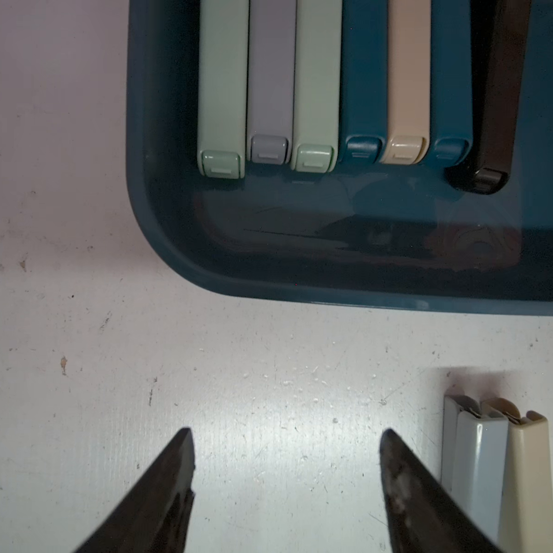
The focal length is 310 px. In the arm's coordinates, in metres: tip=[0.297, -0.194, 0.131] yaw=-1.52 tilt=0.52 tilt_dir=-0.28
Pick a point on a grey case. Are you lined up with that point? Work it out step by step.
Grey case: pixel (481, 449)
Going straight down, the gripper lands at: (250, 355)
Error right in the image ≈ 0.146 m
Error up in the image ≈ -0.056 m
Image right, in the arm's axes = (cos(yaw), sin(yaw)) = (cos(-1.52), sin(-1.52)) = (0.051, -0.999)
Image up, in the arm's axes = (-sin(yaw), cos(yaw)) = (0.999, 0.051)
Move = error right × image right + error up × image up = 0.146 × (0.051, -0.999) + (-0.056) × (0.999, 0.051) = (-0.048, -0.149) m
Goal = tip + move = (0.297, -0.194) + (-0.048, -0.149) = (0.249, -0.343) m
Length of the move = √((-0.048)² + (-0.149)²) = 0.157 m
Lined up (within 0.02 m)? 0.157 ≥ 0.02, so no
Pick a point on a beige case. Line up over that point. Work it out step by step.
Beige case: pixel (530, 478)
Going straight down, the gripper lands at: (250, 355)
Error right in the image ≈ 0.184 m
Error up in the image ≈ -0.078 m
Image right, in the arm's axes = (cos(yaw), sin(yaw)) = (cos(-1.52), sin(-1.52)) = (0.051, -0.999)
Image up, in the arm's axes = (-sin(yaw), cos(yaw)) = (0.999, 0.051)
Move = error right × image right + error up × image up = 0.184 × (0.051, -0.999) + (-0.078) × (0.999, 0.051) = (-0.069, -0.188) m
Goal = tip + move = (0.297, -0.194) + (-0.069, -0.188) = (0.228, -0.382) m
Length of the move = √((-0.069)² + (-0.188)²) = 0.200 m
Already lined up (within 0.02 m)? 0.200 ≥ 0.02, so no
